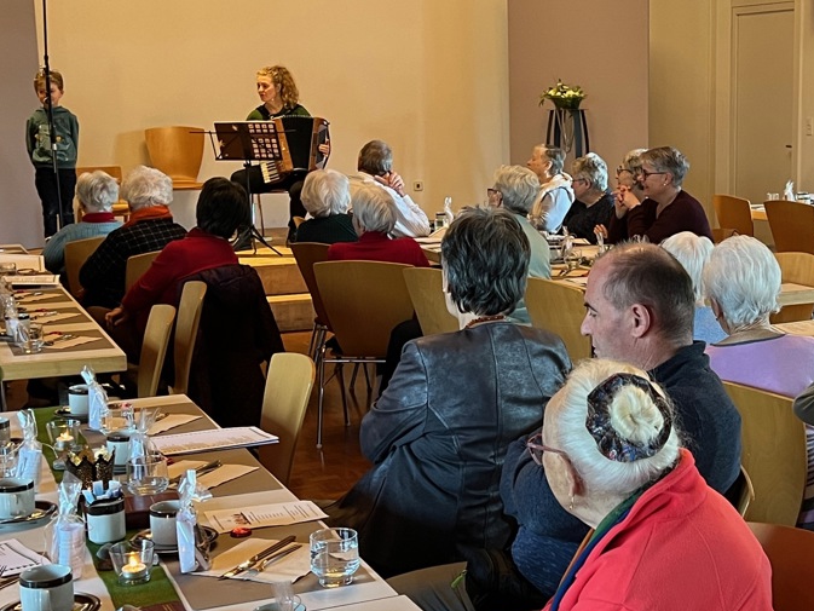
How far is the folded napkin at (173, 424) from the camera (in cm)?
353.3
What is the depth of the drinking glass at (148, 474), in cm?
280.5
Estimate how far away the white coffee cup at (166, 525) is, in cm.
247.5
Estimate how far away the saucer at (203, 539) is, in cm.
251.0
